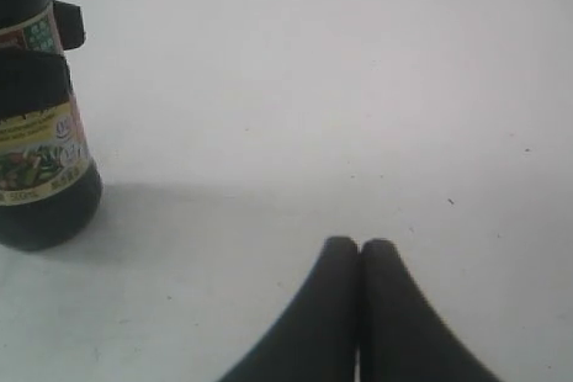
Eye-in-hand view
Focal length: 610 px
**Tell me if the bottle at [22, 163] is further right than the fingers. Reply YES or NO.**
NO

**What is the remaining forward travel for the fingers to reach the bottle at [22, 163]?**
7.0 in

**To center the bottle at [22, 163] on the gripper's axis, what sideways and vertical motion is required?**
6.4 in left, 2.1 in down

